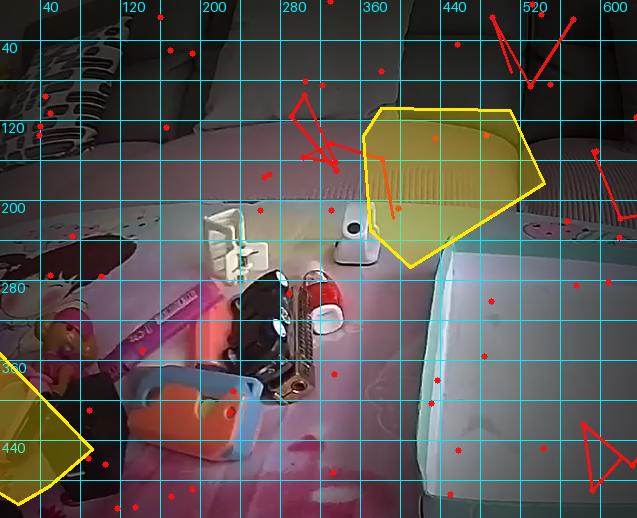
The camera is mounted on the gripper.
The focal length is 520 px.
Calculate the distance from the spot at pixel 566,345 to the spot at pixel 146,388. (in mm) 236
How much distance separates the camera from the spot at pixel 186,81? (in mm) 1273
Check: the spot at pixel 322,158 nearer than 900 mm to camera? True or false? True
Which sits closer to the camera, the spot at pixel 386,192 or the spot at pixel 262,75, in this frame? spot at pixel 386,192
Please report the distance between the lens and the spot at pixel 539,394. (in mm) 242
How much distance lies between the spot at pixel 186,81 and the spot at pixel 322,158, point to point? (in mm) 729
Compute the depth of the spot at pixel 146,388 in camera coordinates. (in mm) 256
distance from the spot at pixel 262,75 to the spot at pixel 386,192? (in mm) 534
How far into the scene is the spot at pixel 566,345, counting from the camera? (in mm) 276
